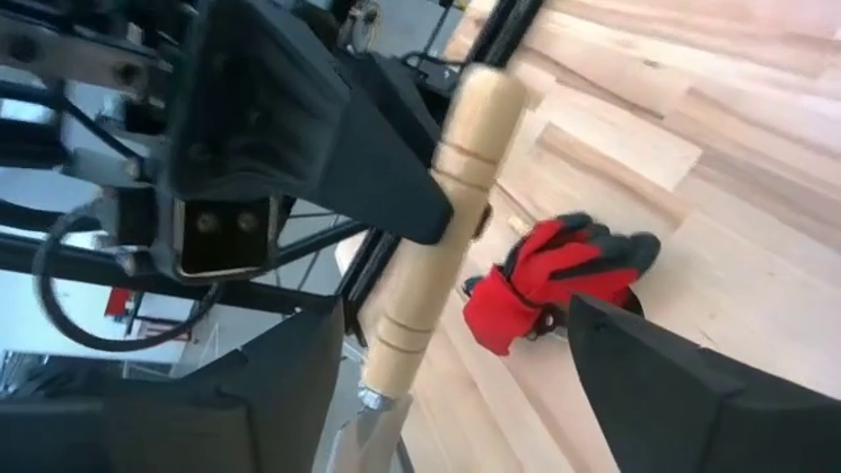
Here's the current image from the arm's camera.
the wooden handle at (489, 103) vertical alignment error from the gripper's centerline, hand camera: 51 mm up
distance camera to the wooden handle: 97 mm
